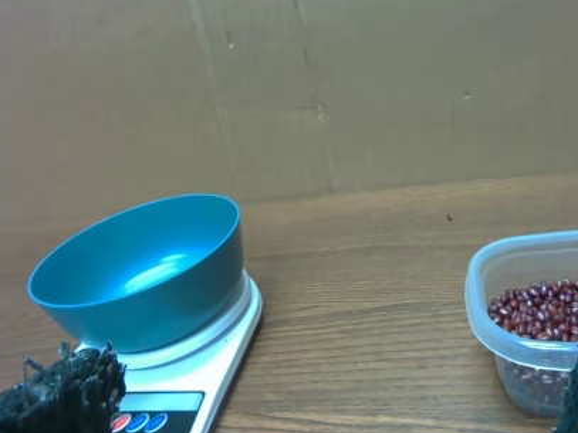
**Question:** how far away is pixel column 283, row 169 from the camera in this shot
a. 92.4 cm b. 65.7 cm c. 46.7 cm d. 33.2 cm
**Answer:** b. 65.7 cm

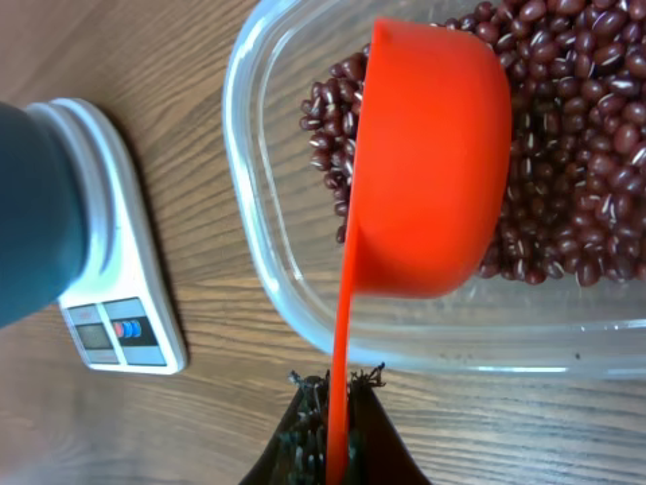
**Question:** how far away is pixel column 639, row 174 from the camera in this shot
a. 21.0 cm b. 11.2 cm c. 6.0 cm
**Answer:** b. 11.2 cm

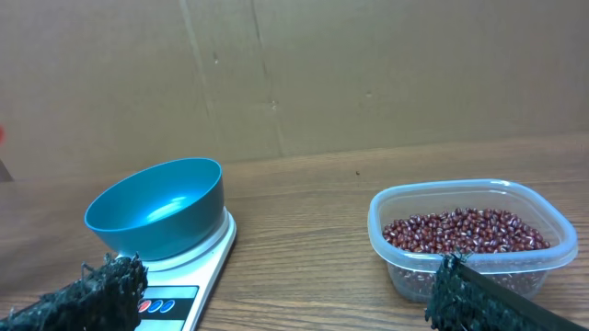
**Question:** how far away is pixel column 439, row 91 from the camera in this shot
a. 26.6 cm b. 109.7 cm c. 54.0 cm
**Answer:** c. 54.0 cm

